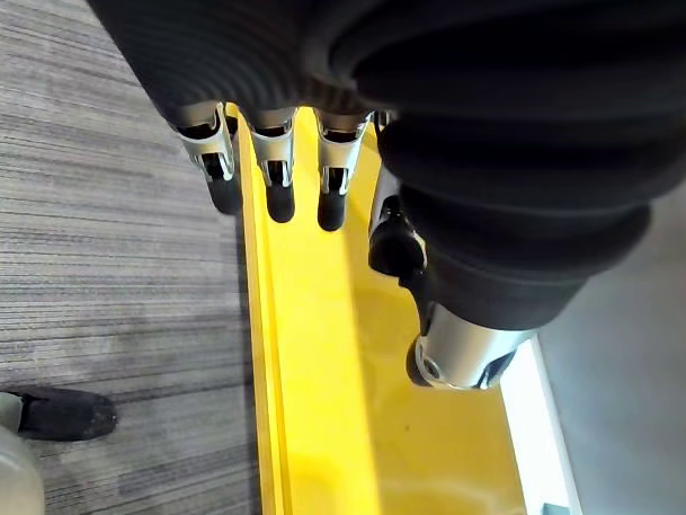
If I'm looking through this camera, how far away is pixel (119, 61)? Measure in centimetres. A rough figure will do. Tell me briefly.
The depth of pixel (119, 61) is 63 cm.
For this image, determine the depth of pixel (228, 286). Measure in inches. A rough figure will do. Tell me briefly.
Pixel (228, 286) appears at a camera distance of 24 in.
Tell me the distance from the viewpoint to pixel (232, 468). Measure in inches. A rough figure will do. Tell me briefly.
From the viewpoint of this photo, pixel (232, 468) is 21 in away.
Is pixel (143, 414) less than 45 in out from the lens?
Yes.
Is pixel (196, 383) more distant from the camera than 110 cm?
No.
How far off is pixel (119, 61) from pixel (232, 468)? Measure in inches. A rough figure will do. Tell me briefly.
In the real scene, pixel (232, 468) and pixel (119, 61) are separated by 29 in, point to point.
